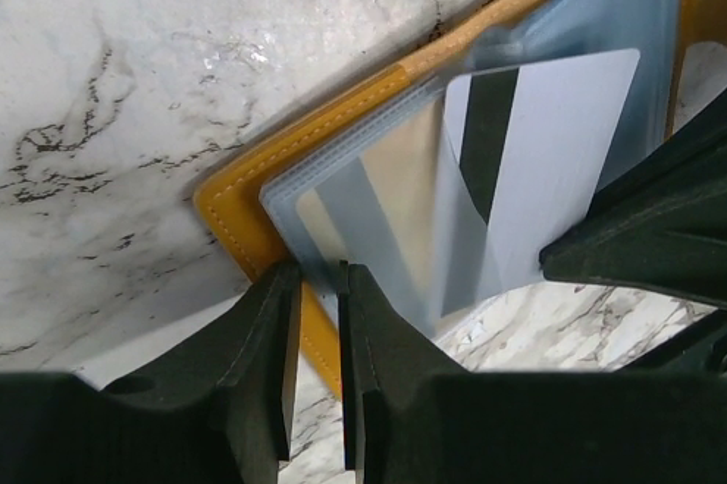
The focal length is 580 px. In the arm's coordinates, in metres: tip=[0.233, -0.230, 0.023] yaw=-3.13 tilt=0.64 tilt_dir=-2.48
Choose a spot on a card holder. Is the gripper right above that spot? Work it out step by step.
Card holder: pixel (228, 204)
Going straight down, the gripper lands at: (317, 274)
Gap right in the image: about -0.020 m
Gap up in the image: about 0.023 m
Image right, in the arm's axes = (cos(yaw), sin(yaw)) = (cos(-3.13), sin(-3.13)) = (-1.000, -0.012)
Image up, in the arm's axes = (-sin(yaw), cos(yaw)) = (0.012, -1.000)
Move = gap right * image right + gap up * image up = -0.020 * (-1.000, -0.012) + 0.023 * (0.012, -1.000) = (0.020, -0.023) m
Goal = tip + move = (0.233, -0.230) + (0.020, -0.023) = (0.253, -0.253) m
Distance to move = sqrt(0.020^2 + (-0.023)^2) = 0.030 m
Lined up (within 0.02 m)? 0.030 >= 0.02, so no
